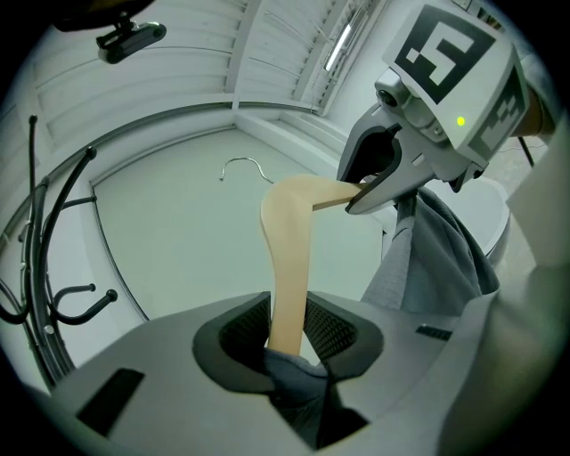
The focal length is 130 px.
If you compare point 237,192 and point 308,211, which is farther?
point 237,192

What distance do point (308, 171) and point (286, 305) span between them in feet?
4.420

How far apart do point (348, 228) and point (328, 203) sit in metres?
0.941

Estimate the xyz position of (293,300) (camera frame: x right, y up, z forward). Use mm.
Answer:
(6, -55, 91)

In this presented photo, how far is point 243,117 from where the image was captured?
1253mm

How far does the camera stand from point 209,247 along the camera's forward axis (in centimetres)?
57.5

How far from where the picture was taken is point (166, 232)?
52.8 cm

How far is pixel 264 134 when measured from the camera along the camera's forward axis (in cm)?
128.2

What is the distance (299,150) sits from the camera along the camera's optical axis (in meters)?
1.223

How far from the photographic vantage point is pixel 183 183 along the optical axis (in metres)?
0.712

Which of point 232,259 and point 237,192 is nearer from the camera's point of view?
point 232,259

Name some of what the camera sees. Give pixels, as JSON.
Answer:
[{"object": "grey cloth", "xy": [436, 257]}]

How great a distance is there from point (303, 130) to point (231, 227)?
210.7 cm

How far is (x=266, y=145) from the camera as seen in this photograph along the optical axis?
1.299m

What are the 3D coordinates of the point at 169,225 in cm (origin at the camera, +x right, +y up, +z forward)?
(-58.0, 0.0, 55.0)

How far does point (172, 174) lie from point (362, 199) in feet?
3.529

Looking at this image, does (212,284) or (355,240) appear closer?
(212,284)

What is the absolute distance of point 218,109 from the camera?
1141 mm
